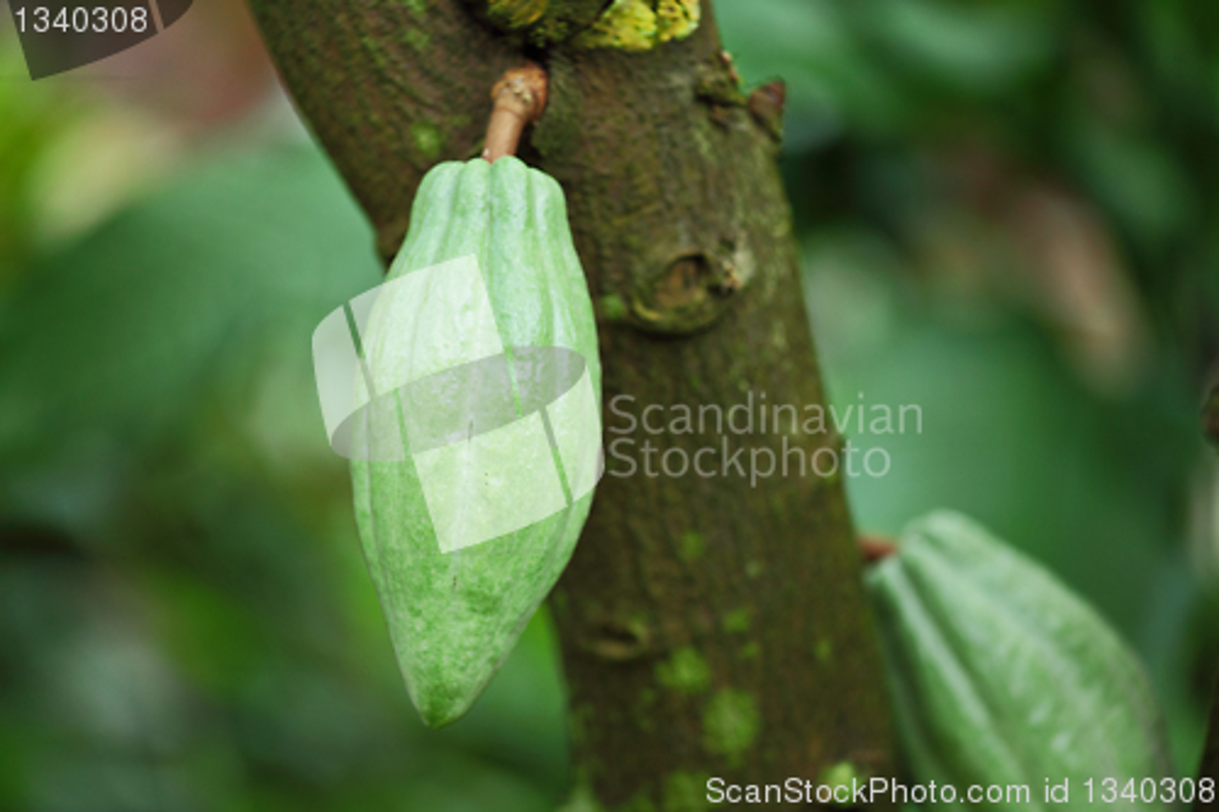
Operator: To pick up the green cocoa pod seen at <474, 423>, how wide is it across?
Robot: 2.6 inches
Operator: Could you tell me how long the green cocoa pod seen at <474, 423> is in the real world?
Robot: 6.2 inches
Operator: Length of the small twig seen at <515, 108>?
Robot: 1.3 inches
